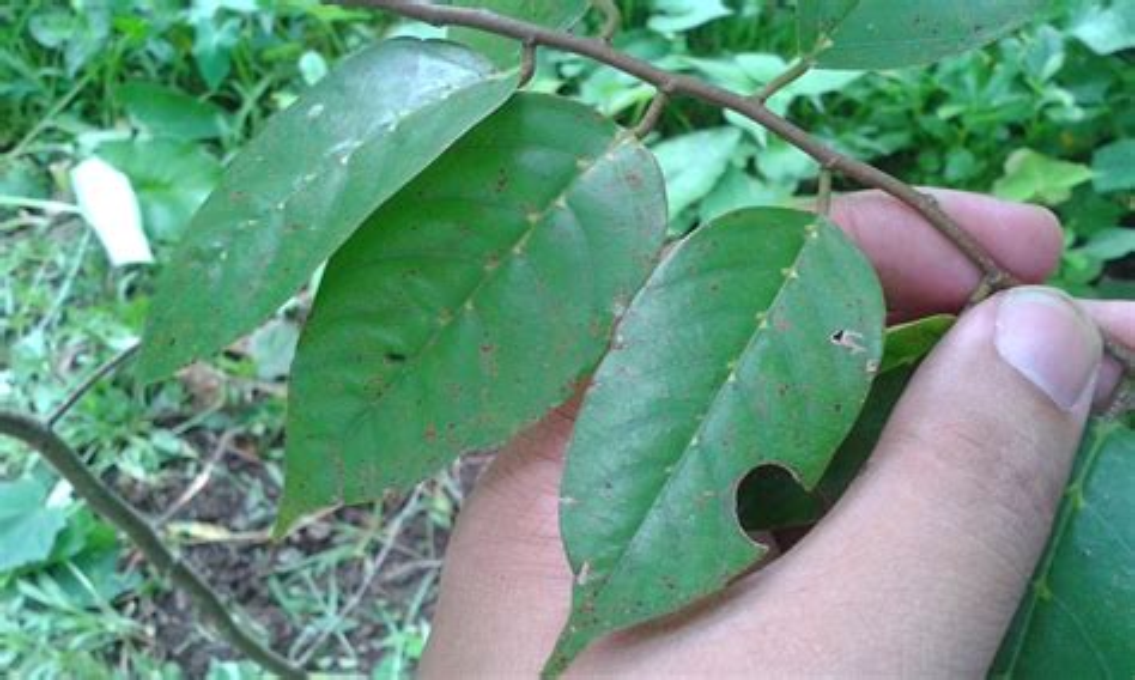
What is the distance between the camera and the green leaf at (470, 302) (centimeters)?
30.1 centimeters
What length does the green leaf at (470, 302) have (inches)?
2.8 inches
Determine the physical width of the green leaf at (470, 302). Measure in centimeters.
3.6 centimeters
